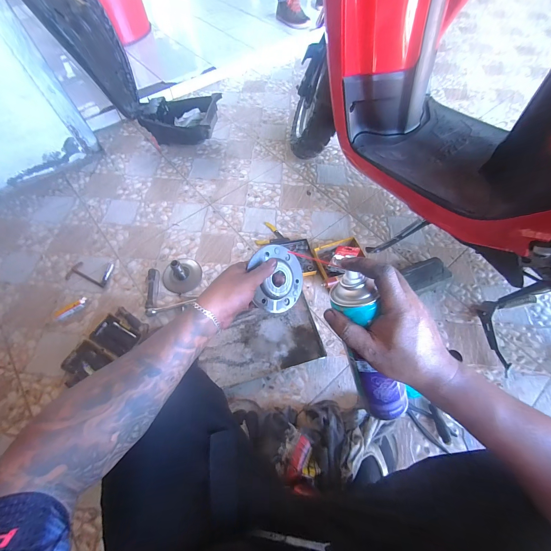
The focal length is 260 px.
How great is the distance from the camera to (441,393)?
9.95 inches

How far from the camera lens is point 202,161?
4.019 ft

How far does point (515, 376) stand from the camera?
0.801m

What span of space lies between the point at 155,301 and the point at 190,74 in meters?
1.393

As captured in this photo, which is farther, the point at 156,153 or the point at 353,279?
the point at 156,153

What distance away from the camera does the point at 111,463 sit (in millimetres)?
274

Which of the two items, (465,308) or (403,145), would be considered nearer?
(403,145)

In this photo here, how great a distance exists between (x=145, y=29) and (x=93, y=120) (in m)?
0.960

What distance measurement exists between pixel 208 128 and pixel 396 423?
1.262 meters

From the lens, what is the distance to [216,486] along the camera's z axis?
12.29 inches

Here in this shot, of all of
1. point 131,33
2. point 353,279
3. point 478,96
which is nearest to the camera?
point 353,279

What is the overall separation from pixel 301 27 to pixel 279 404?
2284mm

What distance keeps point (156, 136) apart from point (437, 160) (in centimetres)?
118.3

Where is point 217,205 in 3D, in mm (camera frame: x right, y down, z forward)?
(-244, -293, 1098)

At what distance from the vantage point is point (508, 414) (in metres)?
0.233

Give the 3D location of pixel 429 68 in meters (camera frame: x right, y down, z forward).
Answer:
(0.442, -0.595, 0.753)

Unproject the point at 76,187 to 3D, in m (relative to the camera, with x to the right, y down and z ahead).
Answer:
(-0.867, -0.385, 1.142)

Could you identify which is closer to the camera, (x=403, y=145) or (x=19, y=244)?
(x=403, y=145)

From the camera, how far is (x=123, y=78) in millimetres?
1111

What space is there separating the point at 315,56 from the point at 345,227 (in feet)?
1.905

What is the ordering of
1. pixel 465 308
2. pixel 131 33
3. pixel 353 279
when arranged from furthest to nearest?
pixel 131 33 > pixel 465 308 > pixel 353 279

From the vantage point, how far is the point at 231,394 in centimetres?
73.4

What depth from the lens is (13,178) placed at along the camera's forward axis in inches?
42.88
